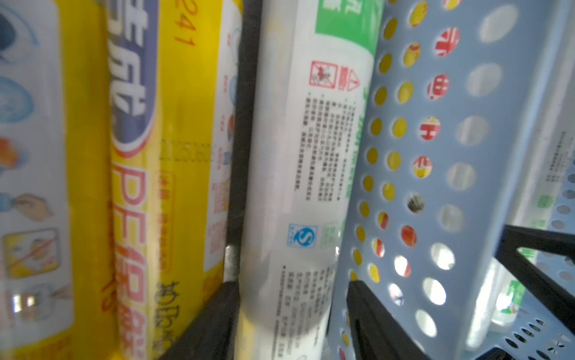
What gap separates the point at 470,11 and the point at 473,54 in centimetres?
1.3

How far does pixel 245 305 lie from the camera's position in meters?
0.090

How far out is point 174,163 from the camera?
63 mm

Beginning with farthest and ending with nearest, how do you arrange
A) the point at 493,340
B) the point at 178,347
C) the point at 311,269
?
the point at 493,340
the point at 311,269
the point at 178,347

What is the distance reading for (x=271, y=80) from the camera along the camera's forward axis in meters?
0.073

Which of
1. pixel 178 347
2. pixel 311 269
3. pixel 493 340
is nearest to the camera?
pixel 178 347

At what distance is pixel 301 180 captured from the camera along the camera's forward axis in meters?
0.074

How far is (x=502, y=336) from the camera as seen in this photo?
0.598ft

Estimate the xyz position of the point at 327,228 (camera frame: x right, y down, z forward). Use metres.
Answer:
(0.015, 0.019, 0.080)

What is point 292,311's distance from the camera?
84mm

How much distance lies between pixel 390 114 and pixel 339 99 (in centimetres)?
4.0

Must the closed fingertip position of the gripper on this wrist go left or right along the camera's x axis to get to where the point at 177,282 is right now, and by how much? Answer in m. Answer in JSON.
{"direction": "left", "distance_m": 0.040}

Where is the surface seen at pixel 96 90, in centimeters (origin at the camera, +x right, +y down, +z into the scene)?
(-5.8, -2.4, 6.0)

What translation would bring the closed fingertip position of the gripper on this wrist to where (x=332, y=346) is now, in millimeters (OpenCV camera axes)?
(30, 58, 43)

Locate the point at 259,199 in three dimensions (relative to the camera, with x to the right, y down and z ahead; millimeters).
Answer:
(-12, 8, 82)

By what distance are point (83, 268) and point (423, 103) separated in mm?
135

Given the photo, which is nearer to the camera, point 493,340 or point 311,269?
point 311,269

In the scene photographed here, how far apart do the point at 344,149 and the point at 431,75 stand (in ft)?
0.144

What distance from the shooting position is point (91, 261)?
0.067 metres

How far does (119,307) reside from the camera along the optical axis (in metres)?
0.073

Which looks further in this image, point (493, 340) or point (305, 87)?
point (493, 340)

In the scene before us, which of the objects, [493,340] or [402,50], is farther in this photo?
[493,340]

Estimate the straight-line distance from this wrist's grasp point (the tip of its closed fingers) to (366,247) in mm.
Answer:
50

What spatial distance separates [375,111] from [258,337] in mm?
113

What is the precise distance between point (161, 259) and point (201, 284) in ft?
0.059

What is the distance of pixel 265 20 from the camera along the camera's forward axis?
7.5 cm

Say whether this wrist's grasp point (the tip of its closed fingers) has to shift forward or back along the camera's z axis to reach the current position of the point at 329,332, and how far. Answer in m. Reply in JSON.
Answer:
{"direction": "forward", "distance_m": 0.047}
